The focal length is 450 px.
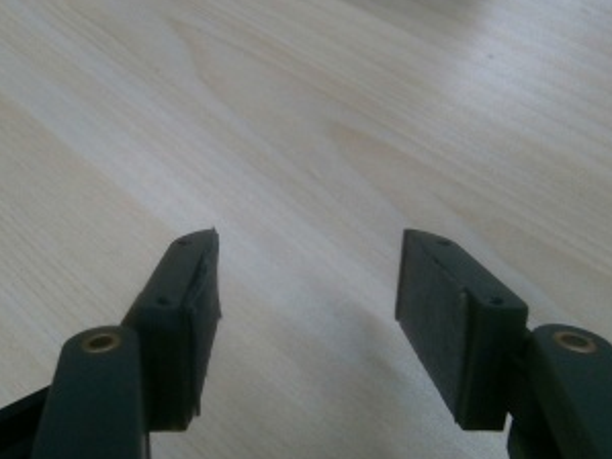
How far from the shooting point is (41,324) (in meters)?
0.130

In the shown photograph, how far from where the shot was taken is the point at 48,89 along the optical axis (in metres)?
0.168

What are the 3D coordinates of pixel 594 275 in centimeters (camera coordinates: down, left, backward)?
(1.4, -8.6, -14.0)

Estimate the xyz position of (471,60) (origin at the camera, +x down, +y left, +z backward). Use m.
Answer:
(-0.064, -0.062, -0.175)

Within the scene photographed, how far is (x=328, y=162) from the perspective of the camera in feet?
0.511

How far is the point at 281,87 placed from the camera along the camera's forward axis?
169 millimetres

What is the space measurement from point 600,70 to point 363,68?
86 millimetres

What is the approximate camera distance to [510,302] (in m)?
0.073

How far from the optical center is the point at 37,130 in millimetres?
160

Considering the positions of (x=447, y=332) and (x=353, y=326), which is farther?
(x=353, y=326)

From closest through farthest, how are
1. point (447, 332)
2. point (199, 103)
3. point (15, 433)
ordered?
point (15, 433) < point (447, 332) < point (199, 103)

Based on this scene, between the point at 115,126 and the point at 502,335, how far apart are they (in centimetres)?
14.6

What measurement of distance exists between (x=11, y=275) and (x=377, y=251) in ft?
0.389

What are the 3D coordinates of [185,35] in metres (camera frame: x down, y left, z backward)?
(-0.080, 0.050, -0.181)

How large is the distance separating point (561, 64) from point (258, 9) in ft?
0.393

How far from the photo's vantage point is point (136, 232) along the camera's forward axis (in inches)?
5.66

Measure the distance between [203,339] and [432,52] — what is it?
0.147 meters

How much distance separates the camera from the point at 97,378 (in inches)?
2.23

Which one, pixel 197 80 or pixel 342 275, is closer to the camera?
pixel 342 275

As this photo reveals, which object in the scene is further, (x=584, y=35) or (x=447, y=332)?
(x=584, y=35)

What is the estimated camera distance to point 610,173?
0.508 ft

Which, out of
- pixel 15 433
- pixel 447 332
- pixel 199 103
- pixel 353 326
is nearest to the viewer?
pixel 15 433
